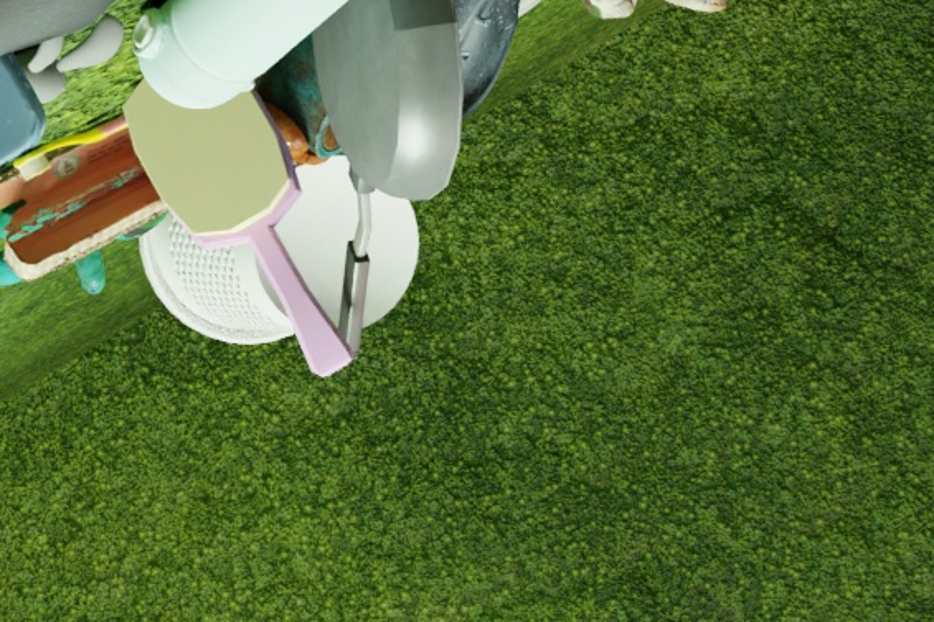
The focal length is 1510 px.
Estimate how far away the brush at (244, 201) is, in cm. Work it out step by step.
Edges: (148, 84), (328, 375)
Actual size parallel to the image plane ≈ 22.2 cm
Apparent size = √((328 − 148)² + (375 − 84)²) = 342 px
Depth = focal length × actual size ÷ apparent size = 1510 × 22.2 ÷ 342 = 98.0 cm
